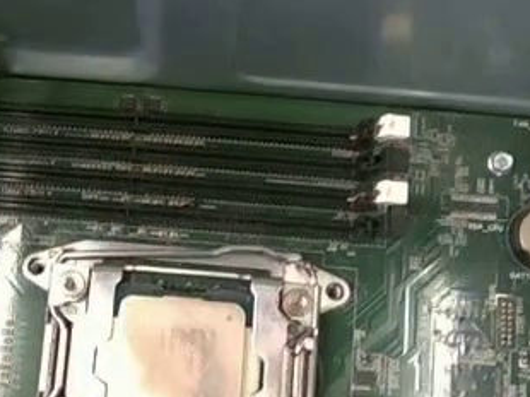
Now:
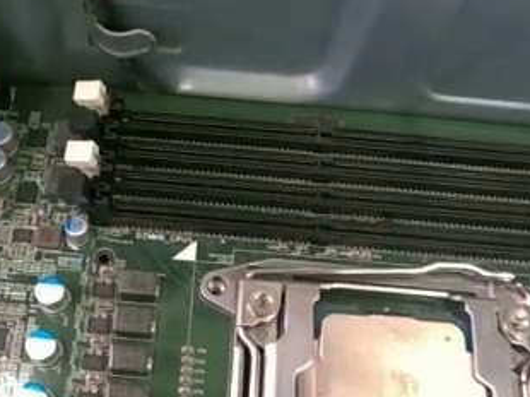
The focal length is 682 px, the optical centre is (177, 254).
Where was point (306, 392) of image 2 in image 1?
[104, 363]
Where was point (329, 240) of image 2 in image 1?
[141, 221]
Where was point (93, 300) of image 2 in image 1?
out of view
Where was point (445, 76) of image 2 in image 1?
[252, 64]
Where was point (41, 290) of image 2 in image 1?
out of view
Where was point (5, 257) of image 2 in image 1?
out of view
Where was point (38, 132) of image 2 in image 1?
out of view
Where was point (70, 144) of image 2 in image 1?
out of view
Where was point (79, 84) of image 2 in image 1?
out of view
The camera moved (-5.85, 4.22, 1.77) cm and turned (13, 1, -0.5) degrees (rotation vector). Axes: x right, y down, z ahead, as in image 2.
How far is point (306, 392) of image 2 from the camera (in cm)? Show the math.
Match in image 1: (104, 363)
Lens distortion: small
With the camera's turn undone = (104, 363) rotated by (-13, -1, 0.5) degrees = (85, 530)
Shift in x = 85 - 306 = -221 px
Pixels from centre = 85 - 177 = -92 px
Depth = (focal length * move right - pixels from centre * move ahead) / shift = (682 * (-5.85) - (-92) * 1.77) / (-221) = (-3989.7 - (-162.84)) / (-221) = -3826.86 / (-221) = 17.3 cm
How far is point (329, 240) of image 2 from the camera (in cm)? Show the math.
Match in image 1: (141, 221)
Lens distortion: small
With the camera's turn undone = (141, 221) rotated by (-13, -1, 0.5) degrees = (128, 377)
Shift in x = 128 - 329 = -201 px
Pixels from centre = 128 - 177 = -49 px
Depth = (focal length * move right - pixels from centre * move ahead) / shift = (682 * (-5.85) - (-49) * 1.77) / (-201) = (-3989.7 - (-86.73)) / (-201) = -3902.97 / (-201) = 19.4 cm
